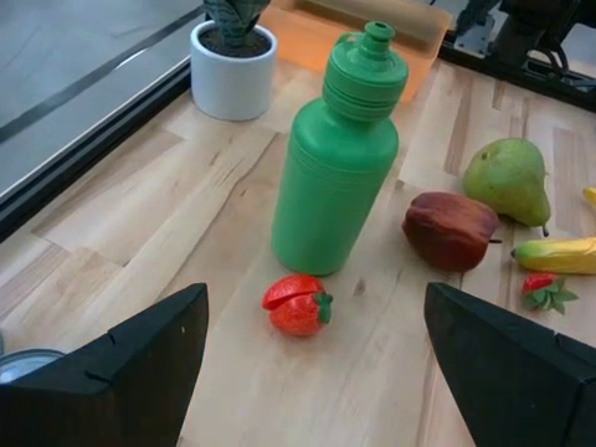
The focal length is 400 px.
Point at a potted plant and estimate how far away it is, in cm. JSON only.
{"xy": [234, 45], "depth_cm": 43.2}
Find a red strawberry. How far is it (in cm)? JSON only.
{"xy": [545, 296], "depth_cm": 33.6}
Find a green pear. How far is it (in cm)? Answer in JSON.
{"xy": [504, 175], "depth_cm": 38.7}
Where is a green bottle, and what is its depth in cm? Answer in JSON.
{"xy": [344, 134], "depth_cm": 24.2}
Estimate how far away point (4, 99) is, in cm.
170.8
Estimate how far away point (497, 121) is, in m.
0.551
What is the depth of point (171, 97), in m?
0.466
